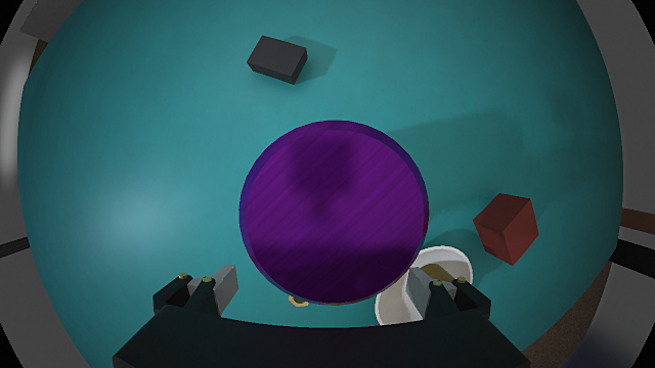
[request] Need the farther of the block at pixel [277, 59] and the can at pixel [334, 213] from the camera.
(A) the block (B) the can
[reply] (A) the block
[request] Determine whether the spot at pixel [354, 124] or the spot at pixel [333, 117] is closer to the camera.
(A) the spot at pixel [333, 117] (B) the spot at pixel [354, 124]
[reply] (B) the spot at pixel [354, 124]
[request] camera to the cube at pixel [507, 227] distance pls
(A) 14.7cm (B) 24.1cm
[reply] (A) 14.7cm
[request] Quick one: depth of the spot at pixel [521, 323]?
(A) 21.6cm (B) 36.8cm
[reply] (A) 21.6cm
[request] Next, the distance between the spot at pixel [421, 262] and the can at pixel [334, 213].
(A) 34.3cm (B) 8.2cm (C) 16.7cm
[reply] (C) 16.7cm
